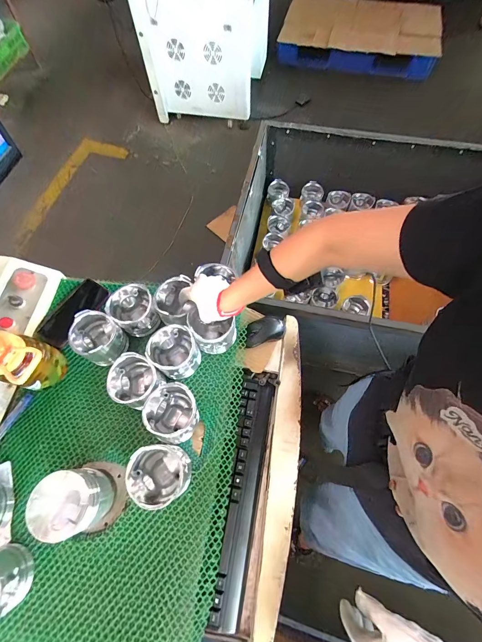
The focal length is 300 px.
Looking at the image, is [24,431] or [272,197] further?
[272,197]

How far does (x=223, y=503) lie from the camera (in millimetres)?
539

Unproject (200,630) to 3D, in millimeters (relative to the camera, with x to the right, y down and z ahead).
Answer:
(-64, 484, 470)

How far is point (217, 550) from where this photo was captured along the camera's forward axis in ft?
1.653

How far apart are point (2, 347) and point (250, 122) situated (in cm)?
209.1

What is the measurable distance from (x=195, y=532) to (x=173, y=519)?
0.043m

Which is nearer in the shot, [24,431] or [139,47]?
[24,431]

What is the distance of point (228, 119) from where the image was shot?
2028mm

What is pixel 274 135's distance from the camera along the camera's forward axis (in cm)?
108.9

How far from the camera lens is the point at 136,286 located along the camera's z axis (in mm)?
628

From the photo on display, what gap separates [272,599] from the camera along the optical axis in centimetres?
52.4

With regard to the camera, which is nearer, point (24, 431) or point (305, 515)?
point (24, 431)

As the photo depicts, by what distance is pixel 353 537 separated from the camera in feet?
1.820

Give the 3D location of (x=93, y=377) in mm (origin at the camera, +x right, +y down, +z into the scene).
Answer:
(-307, 117, 624)

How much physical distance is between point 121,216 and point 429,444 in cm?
225.5

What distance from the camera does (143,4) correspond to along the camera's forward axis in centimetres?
155.8

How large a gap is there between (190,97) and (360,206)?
145.6 cm

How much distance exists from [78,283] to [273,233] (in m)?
0.688

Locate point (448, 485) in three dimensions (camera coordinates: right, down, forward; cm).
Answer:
(16.6, 13.2, 24.2)

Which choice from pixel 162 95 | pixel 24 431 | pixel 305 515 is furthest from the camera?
pixel 162 95

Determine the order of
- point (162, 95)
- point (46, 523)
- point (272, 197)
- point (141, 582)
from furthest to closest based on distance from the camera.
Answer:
point (162, 95), point (272, 197), point (141, 582), point (46, 523)

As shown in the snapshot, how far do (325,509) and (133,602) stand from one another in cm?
43.1

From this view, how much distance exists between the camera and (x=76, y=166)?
6.176 ft
